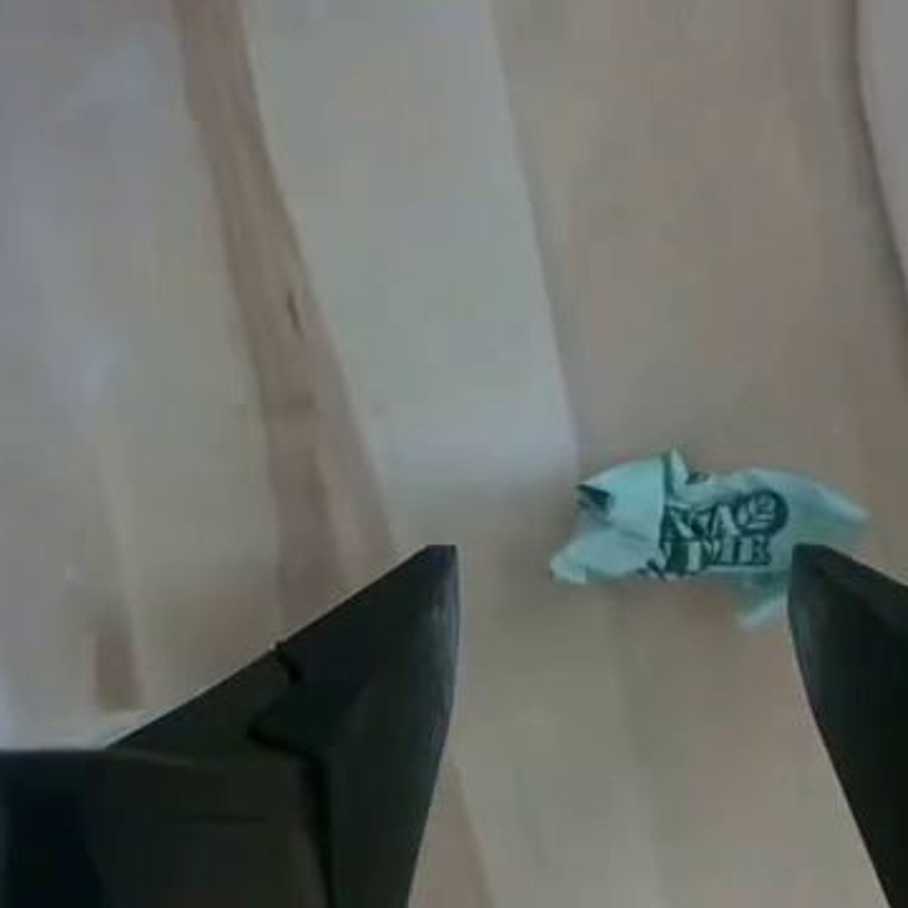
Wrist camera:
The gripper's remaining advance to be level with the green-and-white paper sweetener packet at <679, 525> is 2 cm.
